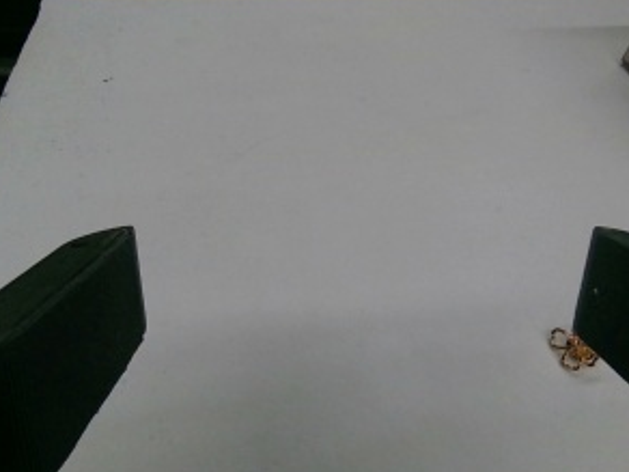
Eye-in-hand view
camera depth of the trinket at (x=567, y=348) ... 7.1 inches
the spot at pixel (x=46, y=216) depth (from camera) ... 8.4 inches
the spot at pixel (x=63, y=95) camera range ... 10.6 inches
